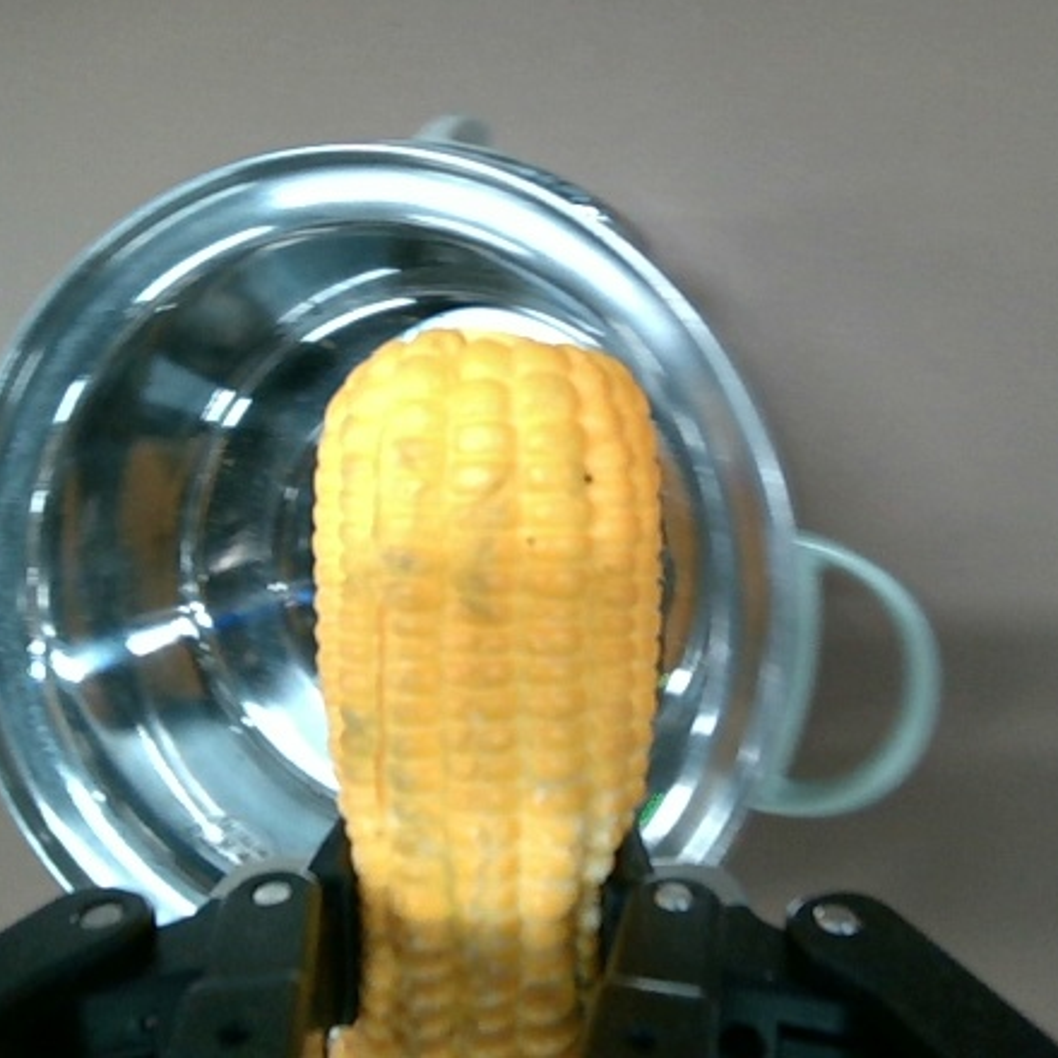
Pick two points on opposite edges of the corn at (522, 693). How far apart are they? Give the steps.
Actual span: about 4.4 cm
Edges: (325, 693), (655, 693)
Span in the image = 655 - 325 = 330 px
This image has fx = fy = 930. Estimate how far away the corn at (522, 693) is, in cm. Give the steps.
Depth = focal length * actual span / span in the image = 930 * 4.4 / 330 = 12.4 cm
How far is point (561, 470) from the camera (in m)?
0.116
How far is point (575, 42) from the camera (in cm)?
36.7
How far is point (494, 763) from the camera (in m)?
0.116
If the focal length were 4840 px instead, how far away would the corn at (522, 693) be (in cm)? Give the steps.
Depth = focal length * actual span / span in the image = 4840 * 4.4 / 330 = 64.5 cm
